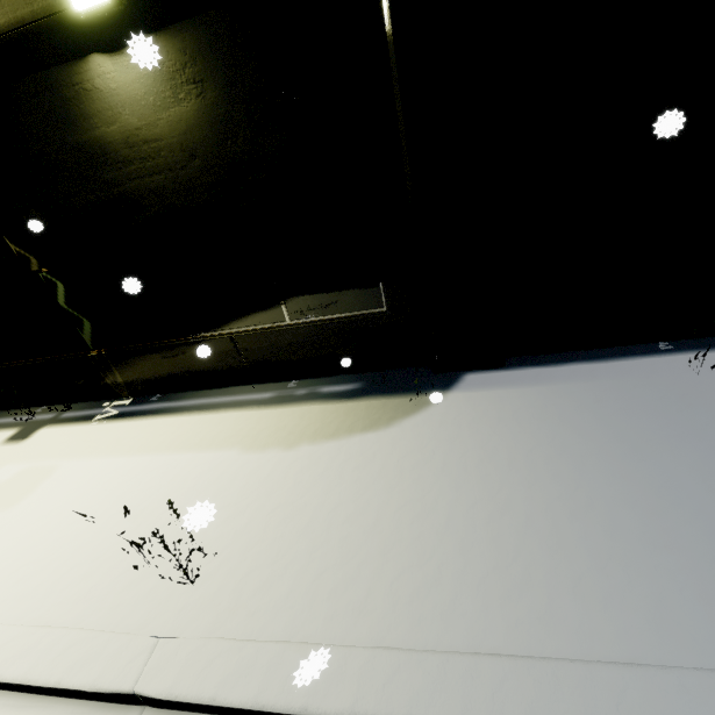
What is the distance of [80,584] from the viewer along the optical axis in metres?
3.46

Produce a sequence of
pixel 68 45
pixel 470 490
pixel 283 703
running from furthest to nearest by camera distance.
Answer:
pixel 68 45
pixel 470 490
pixel 283 703

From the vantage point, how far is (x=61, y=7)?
3953 millimetres

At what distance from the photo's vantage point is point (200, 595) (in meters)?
3.12

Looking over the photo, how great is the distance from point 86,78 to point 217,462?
473cm

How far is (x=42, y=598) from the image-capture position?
342cm

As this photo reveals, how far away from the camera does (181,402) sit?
6109 mm

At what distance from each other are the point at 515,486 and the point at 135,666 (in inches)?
130

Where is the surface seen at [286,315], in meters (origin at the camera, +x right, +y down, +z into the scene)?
(-1.06, -0.62, 5.54)

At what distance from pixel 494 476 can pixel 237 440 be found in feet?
10.5

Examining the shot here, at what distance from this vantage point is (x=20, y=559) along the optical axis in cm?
387

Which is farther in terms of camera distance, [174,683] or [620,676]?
[174,683]

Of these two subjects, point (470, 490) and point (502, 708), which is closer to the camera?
point (502, 708)

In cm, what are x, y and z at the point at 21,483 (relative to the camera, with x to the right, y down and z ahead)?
(-456, 171, 507)

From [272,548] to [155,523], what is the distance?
4.77ft

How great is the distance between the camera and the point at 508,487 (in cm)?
341

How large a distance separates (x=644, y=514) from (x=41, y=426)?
334 inches

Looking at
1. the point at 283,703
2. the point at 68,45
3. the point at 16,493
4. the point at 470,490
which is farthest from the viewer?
the point at 16,493

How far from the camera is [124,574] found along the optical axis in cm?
346

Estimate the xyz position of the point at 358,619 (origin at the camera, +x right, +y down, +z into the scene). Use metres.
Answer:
(0.01, 1.90, 2.72)

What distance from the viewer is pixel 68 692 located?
279 cm

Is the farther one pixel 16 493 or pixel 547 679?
pixel 16 493

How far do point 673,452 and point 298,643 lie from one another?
139 inches
